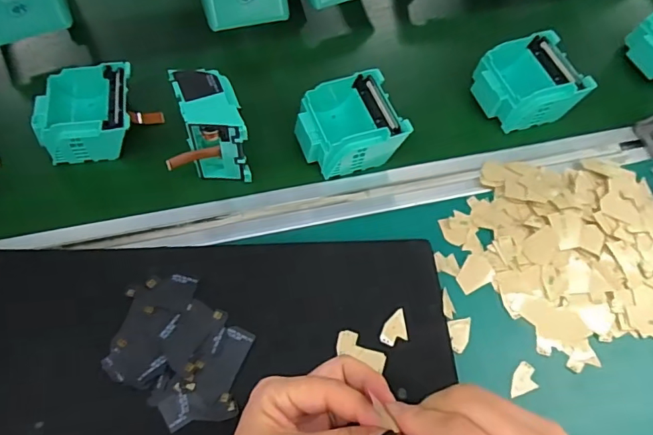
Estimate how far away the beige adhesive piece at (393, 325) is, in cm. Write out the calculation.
Edges: (394, 312), (394, 345)
Real size ~ 2.3 cm
Size in pixels = 345 - 312 = 33 px
Focal length ~ 490 px
Depth = focal length * real size / size in pixels = 490 * 2.3 / 33 = 34.2 cm
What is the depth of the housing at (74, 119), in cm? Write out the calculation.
Edges: (82, 66), (81, 163)
Real size ~ 8.3 cm
Size in pixels = sqrt((82 - 81)**2 + (163 - 66)**2) = 97 px
Depth = focal length * real size / size in pixels = 490 * 8.3 / 97 = 41.9 cm
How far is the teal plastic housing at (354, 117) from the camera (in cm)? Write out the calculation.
Edges: (307, 162), (408, 119)
Real size ~ 9.4 cm
Size in pixels = sqrt((408 - 307)**2 + (162 - 119)**2) = 110 px
Depth = focal length * real size / size in pixels = 490 * 9.4 / 110 = 41.9 cm
